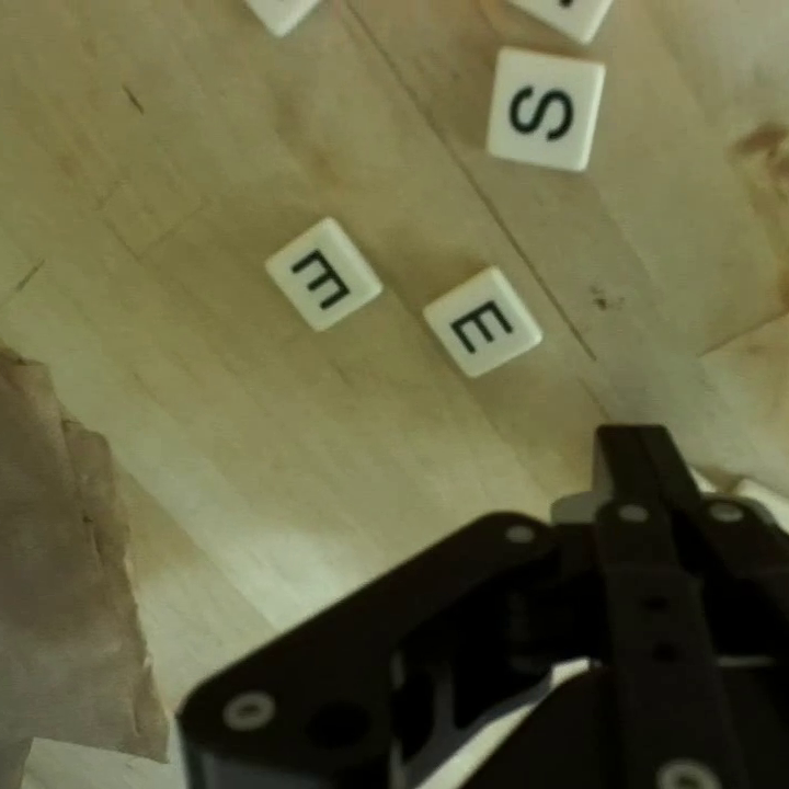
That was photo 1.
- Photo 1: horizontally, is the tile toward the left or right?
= right
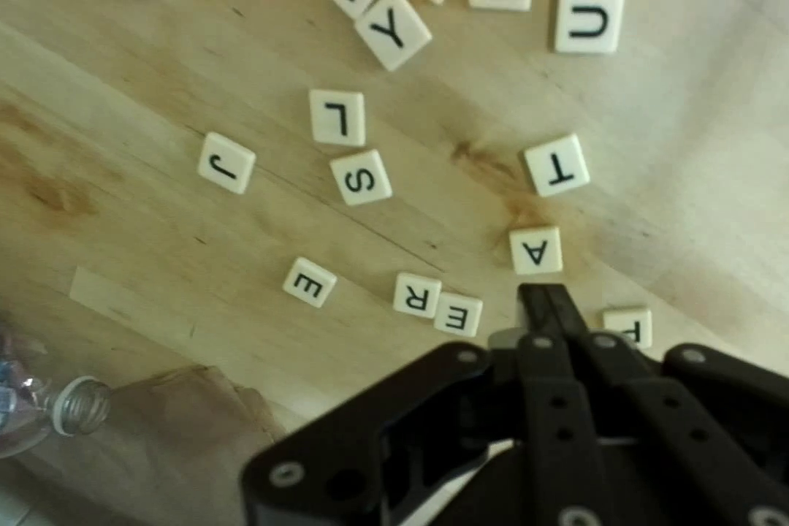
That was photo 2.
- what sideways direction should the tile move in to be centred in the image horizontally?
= left
